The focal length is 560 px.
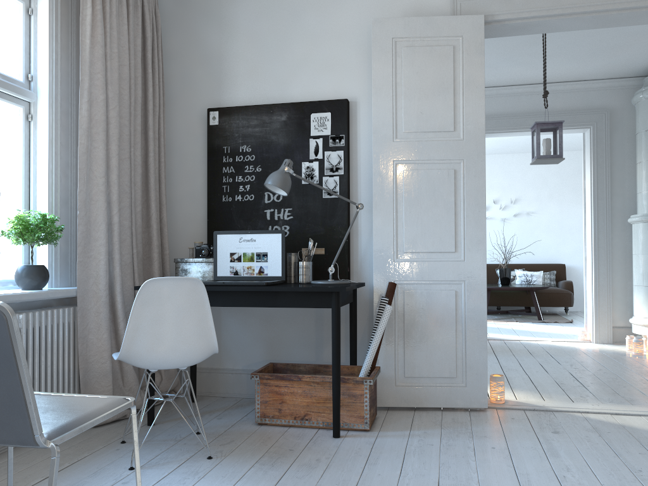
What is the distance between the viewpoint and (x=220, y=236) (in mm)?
3340

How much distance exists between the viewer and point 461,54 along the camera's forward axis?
10.9 feet

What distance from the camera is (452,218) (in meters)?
3.32

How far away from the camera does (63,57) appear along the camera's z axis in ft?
10.2

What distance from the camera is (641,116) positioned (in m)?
5.64

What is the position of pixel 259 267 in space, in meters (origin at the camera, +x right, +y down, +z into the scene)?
(-0.38, 0.09, 3.29)

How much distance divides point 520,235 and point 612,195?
4012 millimetres

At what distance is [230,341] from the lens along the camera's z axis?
3.73m

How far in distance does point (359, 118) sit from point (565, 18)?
1.33 m

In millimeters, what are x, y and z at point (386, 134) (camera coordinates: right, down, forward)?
(373, -710, 3354)

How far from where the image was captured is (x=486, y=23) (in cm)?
340

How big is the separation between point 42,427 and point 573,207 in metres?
9.85

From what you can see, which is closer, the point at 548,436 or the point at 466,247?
the point at 548,436

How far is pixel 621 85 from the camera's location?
5960 mm

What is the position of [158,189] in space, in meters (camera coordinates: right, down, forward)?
(-1.07, -0.41, 3.64)

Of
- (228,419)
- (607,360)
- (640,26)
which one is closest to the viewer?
(228,419)

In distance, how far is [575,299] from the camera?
9.79m

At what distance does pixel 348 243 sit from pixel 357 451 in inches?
52.4

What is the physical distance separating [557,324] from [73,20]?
22.6 ft

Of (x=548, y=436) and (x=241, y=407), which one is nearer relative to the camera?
(x=548, y=436)

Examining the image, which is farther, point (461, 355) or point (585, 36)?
point (585, 36)

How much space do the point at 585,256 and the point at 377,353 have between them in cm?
411

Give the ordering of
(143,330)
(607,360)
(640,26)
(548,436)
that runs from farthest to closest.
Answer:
(607,360), (640,26), (548,436), (143,330)
